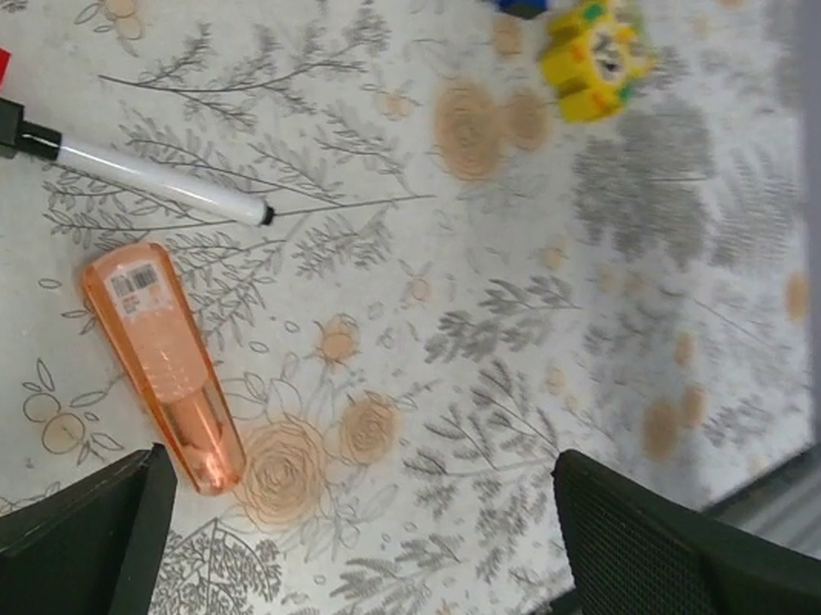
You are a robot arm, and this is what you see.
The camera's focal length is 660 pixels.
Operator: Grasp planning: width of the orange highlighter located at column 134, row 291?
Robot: ~2.4 centimetres
